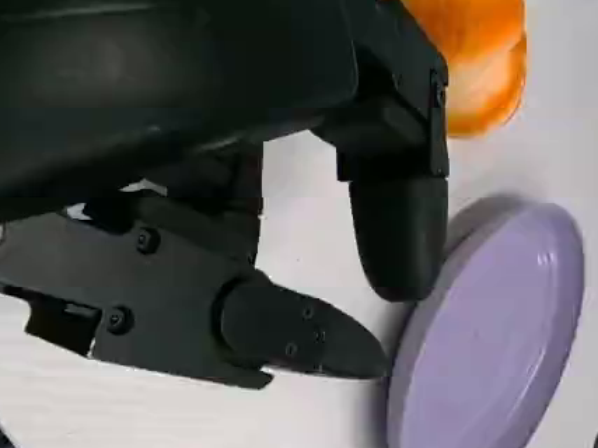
Prompt: I'd like to know the distance between the empty lavender plate at pixel [492, 347] and the spot at pixel [544, 382]. (Unit: m)
If something is missing from the image, reply "unknown".
Response: That's roughly 0.062 meters.

Prompt: The spot at pixel [574, 430]: more than 0.76 meters from the lens or not? Write 1 for yes and 0 for no.
Response: 0

